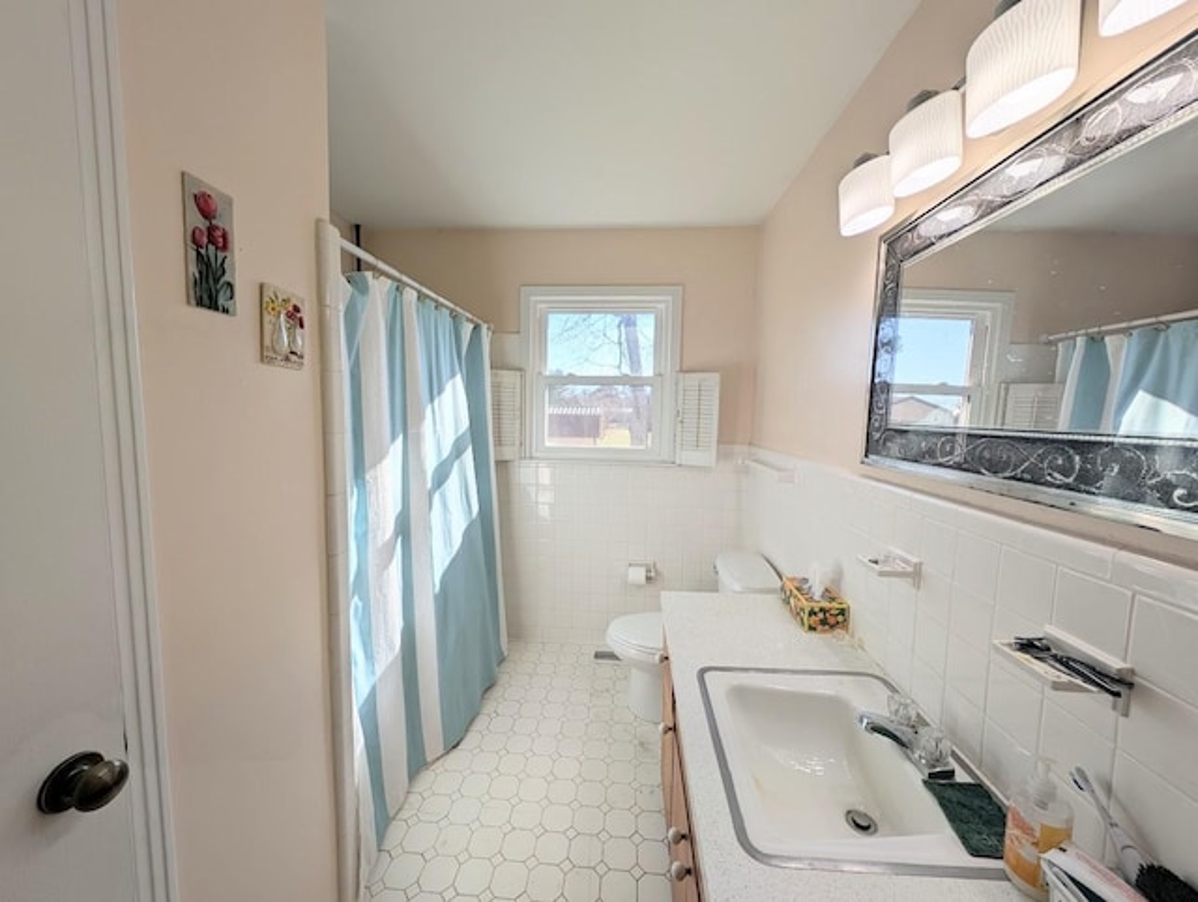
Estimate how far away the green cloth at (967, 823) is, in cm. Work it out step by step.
Opposite edges: (952, 780), (1001, 859)
True size ≈ 14.4 cm
Size in pixels = sqrt((1001 - 952)^2 + (859 - 780)^2) = 93 px
Focal length ≈ 460 px
Depth = focal length * true size / size in pixels = 460 * 14.4 / 93 = 71.2 cm
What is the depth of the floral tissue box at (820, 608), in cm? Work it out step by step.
Opposite edges: (782, 593), (849, 621)
True size ≈ 20.6 cm
Size in pixels = sqrt((849 - 782)^2 + (621 - 593)^2) = 73 px
Depth = focal length * true size / size in pixels = 460 * 20.6 / 73 = 129.8 cm
